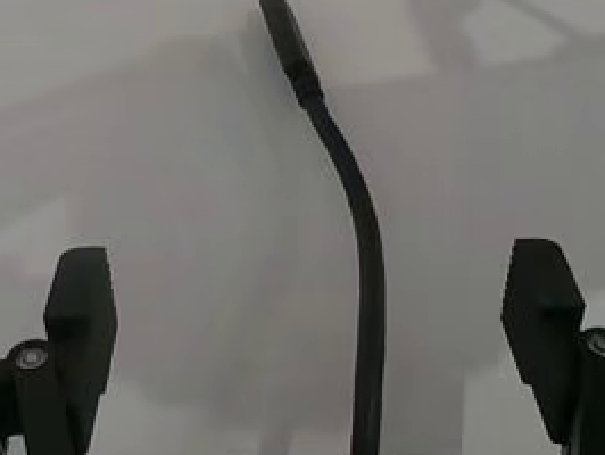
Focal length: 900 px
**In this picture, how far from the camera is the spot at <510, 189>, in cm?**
21.0 cm

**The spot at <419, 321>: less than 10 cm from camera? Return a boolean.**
false

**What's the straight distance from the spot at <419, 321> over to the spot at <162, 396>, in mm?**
57 mm

